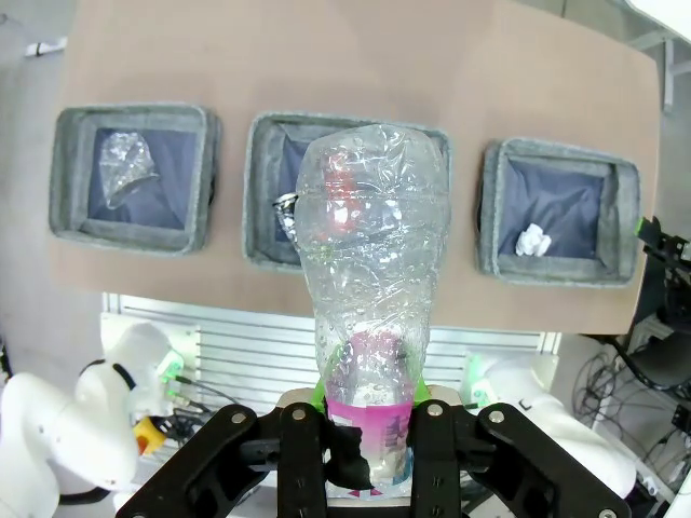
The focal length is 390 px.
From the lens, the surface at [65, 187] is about 21.3 in away.
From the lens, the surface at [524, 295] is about 25.6 in away.
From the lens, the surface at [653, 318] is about 59.0 in away.
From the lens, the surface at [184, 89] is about 22.1 in away.
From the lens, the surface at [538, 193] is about 23.9 in away.
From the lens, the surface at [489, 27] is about 21.9 in away.
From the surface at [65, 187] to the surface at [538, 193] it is 32.0 in.
